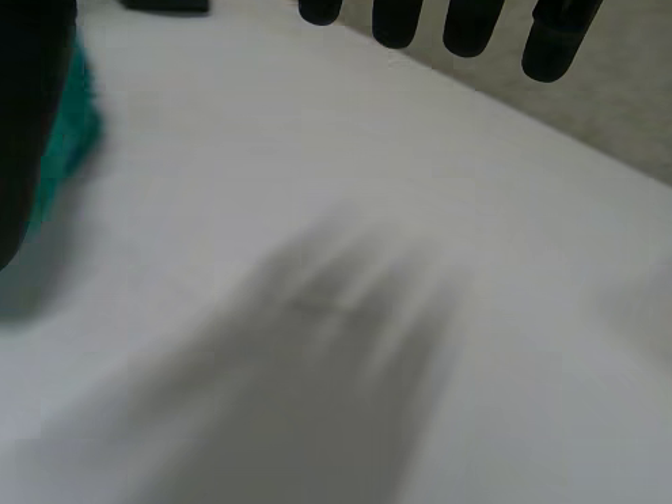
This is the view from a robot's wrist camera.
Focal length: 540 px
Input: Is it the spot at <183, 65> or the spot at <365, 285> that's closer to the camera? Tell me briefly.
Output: I'd say the spot at <365, 285>.
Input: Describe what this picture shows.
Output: A robot hand's dark fingers reach in from the top and left over a plain white surface marked by a blurry hand-shaped shadow, with part of a teal object at the left edge and a grey-beige area at the upper right.
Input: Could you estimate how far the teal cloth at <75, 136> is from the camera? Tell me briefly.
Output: Looks like 10.2 in.
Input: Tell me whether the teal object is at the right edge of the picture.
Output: No, the teal object is at the left edge.
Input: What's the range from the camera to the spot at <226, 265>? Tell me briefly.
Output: About 9.7 in from the camera.
